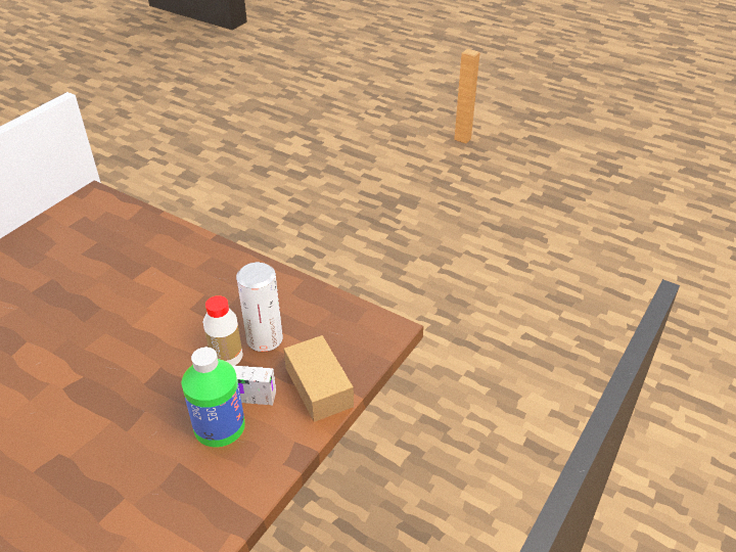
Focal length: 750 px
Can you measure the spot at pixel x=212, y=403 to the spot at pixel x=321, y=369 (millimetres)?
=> 165
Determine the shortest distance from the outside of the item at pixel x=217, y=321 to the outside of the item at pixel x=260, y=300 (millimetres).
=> 11
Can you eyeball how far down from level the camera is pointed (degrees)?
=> 42
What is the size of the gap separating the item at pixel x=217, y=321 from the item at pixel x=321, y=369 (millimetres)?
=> 68
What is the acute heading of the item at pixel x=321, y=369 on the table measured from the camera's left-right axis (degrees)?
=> 65
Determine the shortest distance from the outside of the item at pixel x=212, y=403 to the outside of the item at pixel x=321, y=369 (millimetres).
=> 82
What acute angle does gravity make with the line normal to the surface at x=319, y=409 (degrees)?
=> 90
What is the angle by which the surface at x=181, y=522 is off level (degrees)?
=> 0
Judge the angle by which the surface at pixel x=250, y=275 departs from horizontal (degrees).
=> 0
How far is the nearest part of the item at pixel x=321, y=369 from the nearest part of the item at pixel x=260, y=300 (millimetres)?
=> 39
